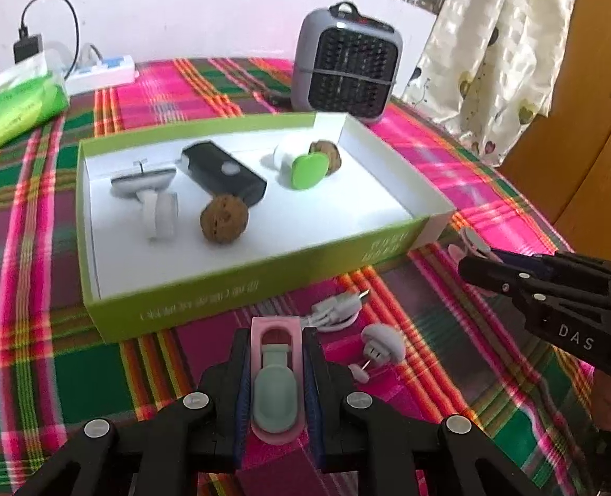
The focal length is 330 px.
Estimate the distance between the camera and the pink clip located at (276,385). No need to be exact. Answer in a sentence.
I'd estimate 10 centimetres.

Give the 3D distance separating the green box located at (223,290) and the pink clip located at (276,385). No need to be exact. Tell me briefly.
roughly 6 centimetres

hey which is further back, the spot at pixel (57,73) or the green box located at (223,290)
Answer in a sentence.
The spot at pixel (57,73), it's more distant.

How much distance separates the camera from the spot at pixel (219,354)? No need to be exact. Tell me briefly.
Close to 15 centimetres.

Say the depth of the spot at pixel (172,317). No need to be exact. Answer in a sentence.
It's 14 centimetres away.

